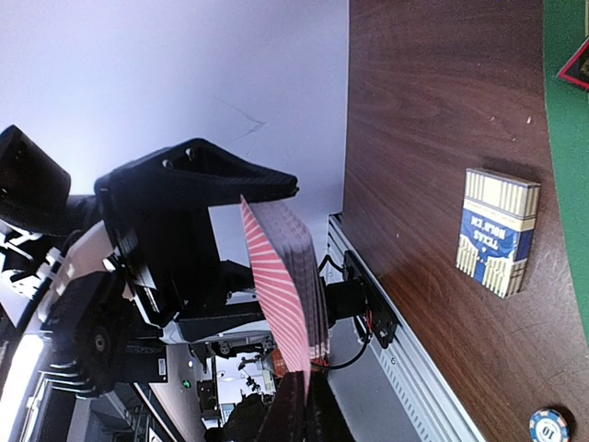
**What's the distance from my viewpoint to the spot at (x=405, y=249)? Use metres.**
0.388 m or so.

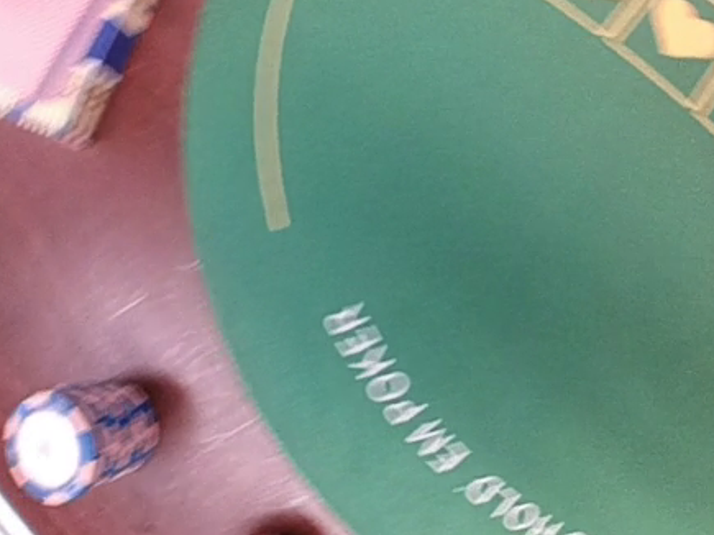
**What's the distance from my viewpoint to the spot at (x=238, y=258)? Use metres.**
0.210 m or so.

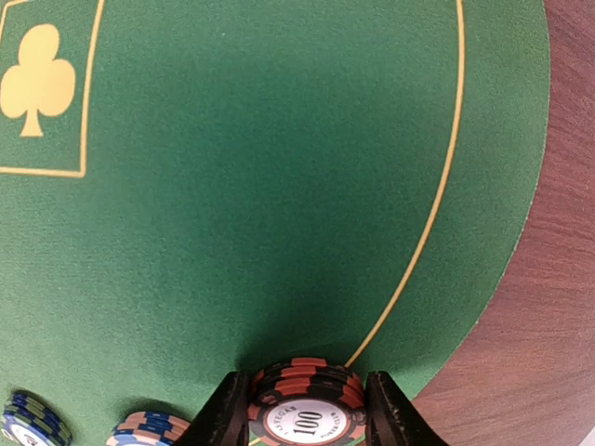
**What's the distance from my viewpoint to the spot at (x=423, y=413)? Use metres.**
0.111 m or so.

